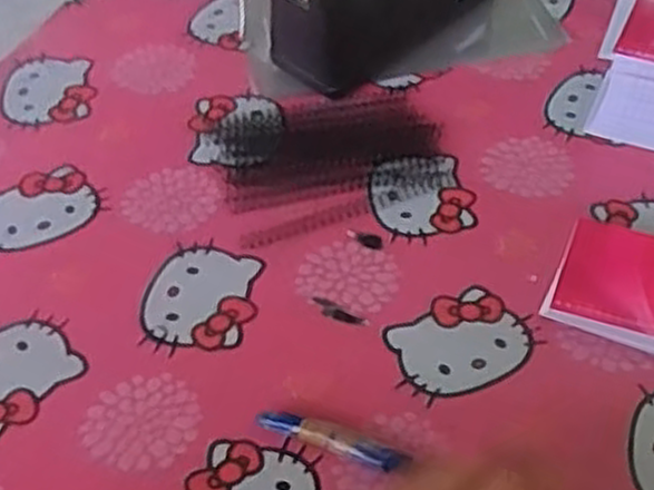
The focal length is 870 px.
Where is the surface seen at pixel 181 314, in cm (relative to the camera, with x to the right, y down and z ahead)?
(-9.1, 4.5, 57.4)

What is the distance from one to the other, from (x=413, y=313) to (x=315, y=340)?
65mm

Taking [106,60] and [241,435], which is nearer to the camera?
[241,435]

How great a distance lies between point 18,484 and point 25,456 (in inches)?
0.69

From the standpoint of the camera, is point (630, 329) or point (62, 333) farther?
point (62, 333)

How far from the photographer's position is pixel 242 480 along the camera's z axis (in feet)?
1.611

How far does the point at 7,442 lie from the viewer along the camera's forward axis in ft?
1.721

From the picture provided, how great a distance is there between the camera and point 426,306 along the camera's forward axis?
22.03 inches

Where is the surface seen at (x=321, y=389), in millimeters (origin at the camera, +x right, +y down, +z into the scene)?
(-2, 87, 523)

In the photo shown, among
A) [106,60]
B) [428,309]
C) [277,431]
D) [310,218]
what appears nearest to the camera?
[277,431]

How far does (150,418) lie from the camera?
20.65 inches

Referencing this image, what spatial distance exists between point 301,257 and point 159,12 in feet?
1.060

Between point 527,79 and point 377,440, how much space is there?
1.152 feet

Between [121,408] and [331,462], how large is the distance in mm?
131

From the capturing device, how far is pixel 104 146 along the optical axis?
0.689 metres

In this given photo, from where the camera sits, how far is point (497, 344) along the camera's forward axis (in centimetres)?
53.4

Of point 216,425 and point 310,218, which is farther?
point 310,218

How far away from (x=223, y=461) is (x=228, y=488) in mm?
17

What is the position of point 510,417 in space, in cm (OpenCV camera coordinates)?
(10.9, 10.1, 49.9)

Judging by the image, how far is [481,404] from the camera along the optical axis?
19.96 inches

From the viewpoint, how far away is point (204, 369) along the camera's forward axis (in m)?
0.545

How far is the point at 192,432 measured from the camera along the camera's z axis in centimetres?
51.5

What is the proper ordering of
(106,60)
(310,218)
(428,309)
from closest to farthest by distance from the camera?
(428,309), (310,218), (106,60)
